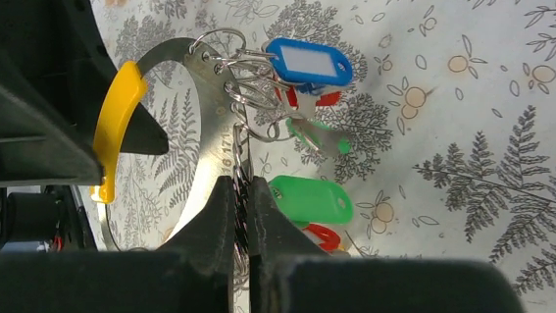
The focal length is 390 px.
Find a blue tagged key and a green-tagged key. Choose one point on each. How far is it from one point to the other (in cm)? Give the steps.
Blue tagged key: pixel (299, 62), depth: about 15.3 cm
Green-tagged key: pixel (304, 199), depth: about 16.1 cm
Offset across the image: about 5.6 cm
Depth offset = 16.1 - 15.3 = 0.8 cm
Total distance = sqrt(offset across the image^2 + depth offset^2) = sqrt(5.6^2 + 0.8^2) = 5.7 cm
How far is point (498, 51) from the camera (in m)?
0.167
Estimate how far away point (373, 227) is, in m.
0.198
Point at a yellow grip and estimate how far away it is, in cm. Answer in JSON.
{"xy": [127, 88], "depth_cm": 17.9}
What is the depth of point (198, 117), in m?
0.324
